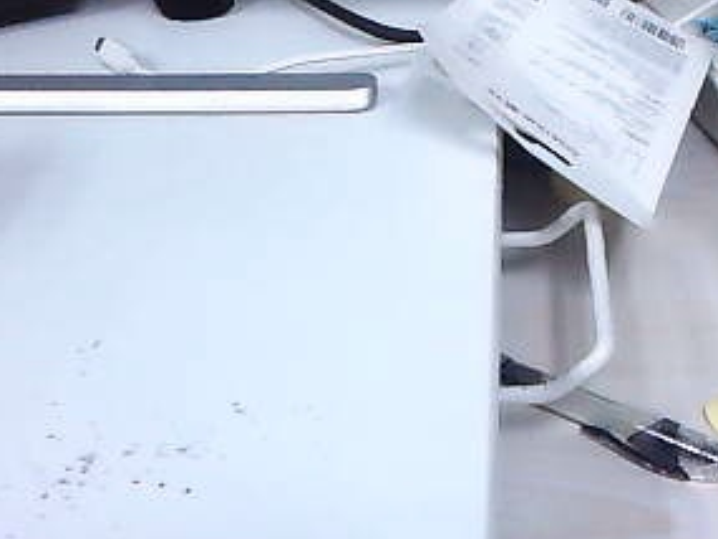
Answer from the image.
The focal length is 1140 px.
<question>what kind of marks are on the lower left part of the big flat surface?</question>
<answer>small dark specks</answer>
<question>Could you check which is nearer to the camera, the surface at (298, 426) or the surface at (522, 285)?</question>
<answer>surface at (298, 426)</answer>
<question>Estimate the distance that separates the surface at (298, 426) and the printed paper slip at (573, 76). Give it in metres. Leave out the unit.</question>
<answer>0.207</answer>
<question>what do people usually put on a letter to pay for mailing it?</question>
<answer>a postage stamp</answer>
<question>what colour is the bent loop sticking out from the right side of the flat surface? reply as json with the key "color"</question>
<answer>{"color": "white"}</answer>
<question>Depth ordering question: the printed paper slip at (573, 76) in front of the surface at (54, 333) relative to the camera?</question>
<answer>No.</answer>
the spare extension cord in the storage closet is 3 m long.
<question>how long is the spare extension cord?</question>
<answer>3 m</answer>
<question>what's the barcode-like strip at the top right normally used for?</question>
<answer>scanning to identify an item</answer>
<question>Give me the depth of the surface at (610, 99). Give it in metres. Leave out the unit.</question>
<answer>0.432</answer>
